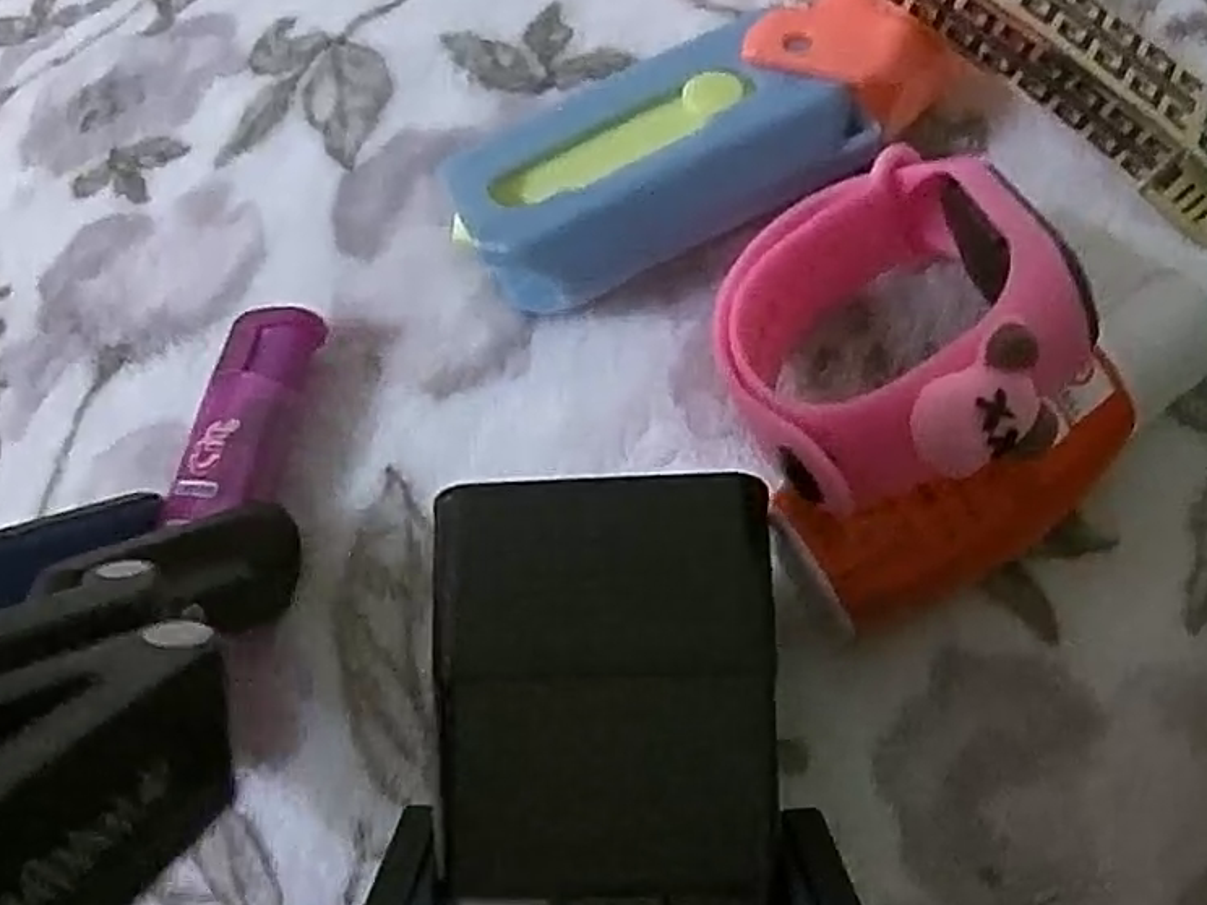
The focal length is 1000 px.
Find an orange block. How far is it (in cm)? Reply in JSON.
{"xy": [956, 524], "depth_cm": 11.9}
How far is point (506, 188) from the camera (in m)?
0.156
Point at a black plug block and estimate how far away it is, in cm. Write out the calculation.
Position in the image: (602, 686)
Edges: (436, 703), (775, 695)
Size in pixels = sqrt((775 - 436)^2 + (703 - 695)^2) = 339 px
Physical size: about 3.8 cm
Depth = focal length * physical size / size in pixels = 1000 * 3.8 / 339 = 11.2 cm
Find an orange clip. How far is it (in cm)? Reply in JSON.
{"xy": [867, 38], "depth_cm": 14.4}
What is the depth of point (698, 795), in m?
0.108
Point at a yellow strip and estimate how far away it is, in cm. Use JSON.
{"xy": [599, 154], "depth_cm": 15.4}
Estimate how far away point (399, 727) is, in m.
0.149
